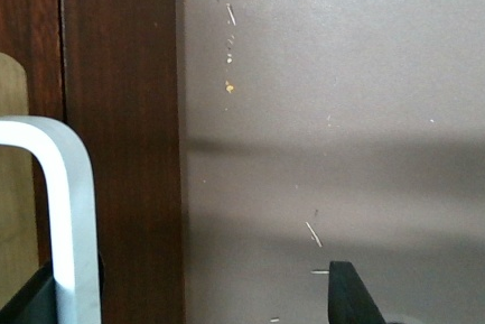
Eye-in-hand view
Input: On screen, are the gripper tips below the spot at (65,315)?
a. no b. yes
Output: a
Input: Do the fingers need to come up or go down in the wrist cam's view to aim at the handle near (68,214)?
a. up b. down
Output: a
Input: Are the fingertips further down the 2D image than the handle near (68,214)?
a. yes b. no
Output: a
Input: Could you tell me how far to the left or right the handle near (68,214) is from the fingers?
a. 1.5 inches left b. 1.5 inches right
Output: a
